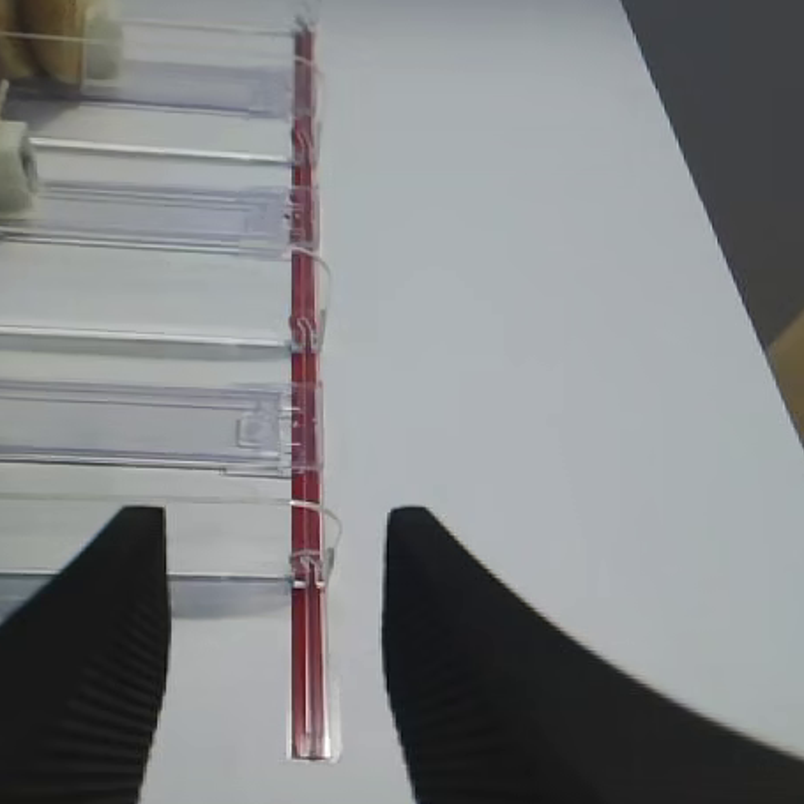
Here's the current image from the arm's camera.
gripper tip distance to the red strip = 0.17 m
